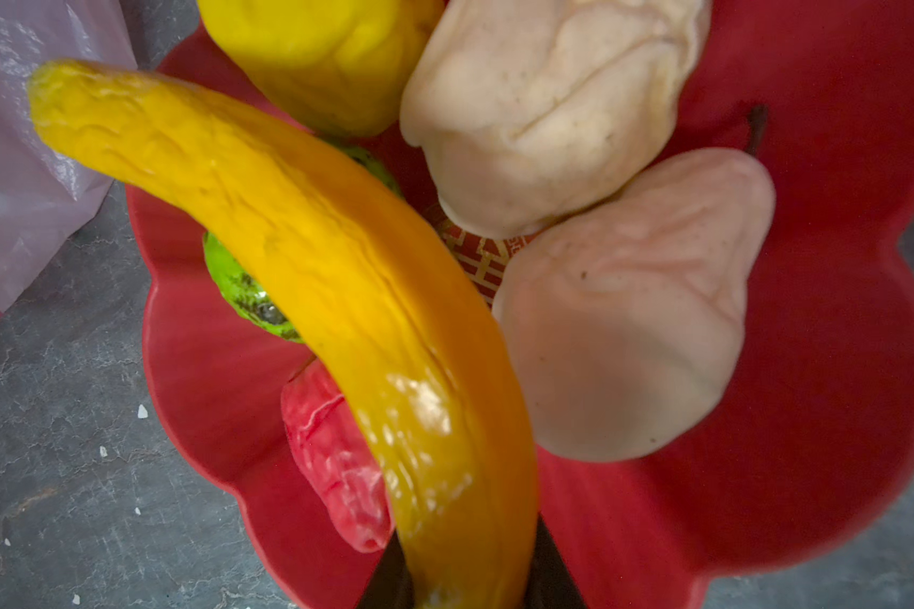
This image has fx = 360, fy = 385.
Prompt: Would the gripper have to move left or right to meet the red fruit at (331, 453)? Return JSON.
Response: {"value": "left"}

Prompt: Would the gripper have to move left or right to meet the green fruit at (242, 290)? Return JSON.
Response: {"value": "left"}

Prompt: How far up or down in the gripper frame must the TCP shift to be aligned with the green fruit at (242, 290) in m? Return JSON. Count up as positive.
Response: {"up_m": 0.042}

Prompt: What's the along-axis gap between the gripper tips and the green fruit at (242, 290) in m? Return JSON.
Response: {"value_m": 0.046}

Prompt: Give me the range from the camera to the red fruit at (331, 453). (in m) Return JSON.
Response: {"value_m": 0.114}

